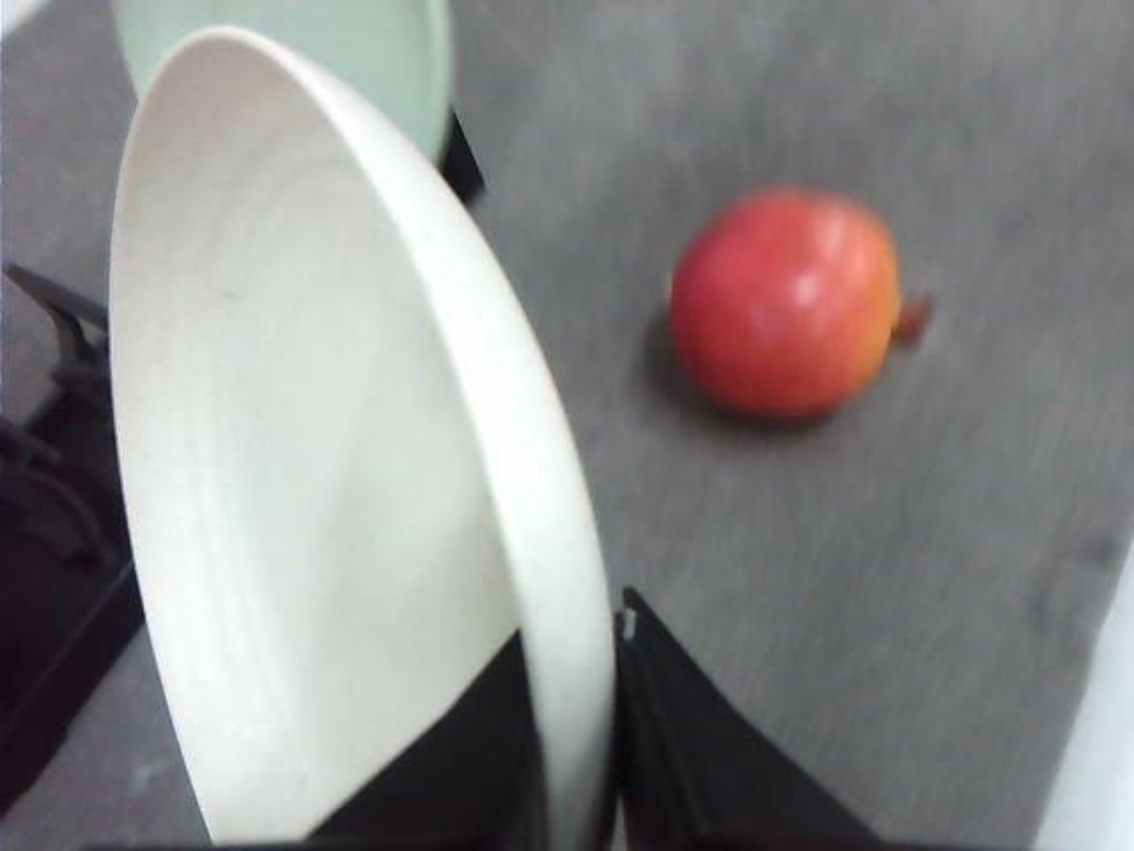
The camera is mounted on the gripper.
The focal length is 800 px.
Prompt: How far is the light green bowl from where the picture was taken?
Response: about 343 millimeters

